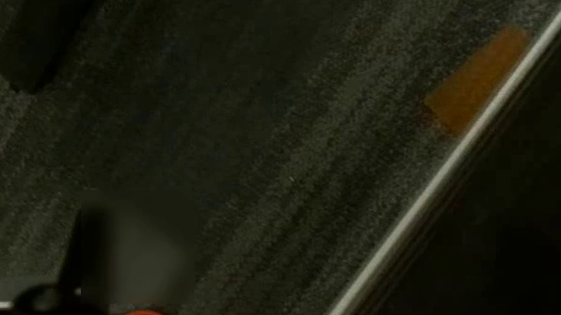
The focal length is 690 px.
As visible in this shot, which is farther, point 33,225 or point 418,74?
point 33,225

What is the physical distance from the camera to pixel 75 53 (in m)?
0.875

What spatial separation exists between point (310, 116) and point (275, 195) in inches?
4.33

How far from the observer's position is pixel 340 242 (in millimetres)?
894

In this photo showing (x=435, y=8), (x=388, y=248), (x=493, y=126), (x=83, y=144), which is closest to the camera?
(x=493, y=126)

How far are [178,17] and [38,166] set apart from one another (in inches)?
11.05

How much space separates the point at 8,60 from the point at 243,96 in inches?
11.99

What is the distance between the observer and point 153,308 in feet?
3.041

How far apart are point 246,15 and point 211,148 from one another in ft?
0.569

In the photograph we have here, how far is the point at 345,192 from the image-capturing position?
883mm

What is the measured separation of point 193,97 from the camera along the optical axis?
876 mm

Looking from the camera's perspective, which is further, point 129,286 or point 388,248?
point 129,286

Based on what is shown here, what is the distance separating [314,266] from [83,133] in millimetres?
348

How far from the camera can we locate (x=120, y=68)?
0.875 m

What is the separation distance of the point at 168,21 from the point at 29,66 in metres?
0.187

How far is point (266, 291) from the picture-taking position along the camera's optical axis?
2.992 ft

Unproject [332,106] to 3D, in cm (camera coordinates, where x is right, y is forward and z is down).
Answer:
(6.1, 86.6, -6.3)

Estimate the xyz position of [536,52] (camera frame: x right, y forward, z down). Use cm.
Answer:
(22.0, 65.0, -9.3)

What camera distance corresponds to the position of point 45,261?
926 mm

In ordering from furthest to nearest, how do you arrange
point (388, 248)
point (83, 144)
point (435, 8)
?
1. point (83, 144)
2. point (435, 8)
3. point (388, 248)

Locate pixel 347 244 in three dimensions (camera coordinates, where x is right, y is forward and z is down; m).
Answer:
(0.081, 0.894, 0.109)

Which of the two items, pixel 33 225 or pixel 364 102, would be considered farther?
pixel 33 225

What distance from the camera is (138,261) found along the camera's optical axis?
0.918 m
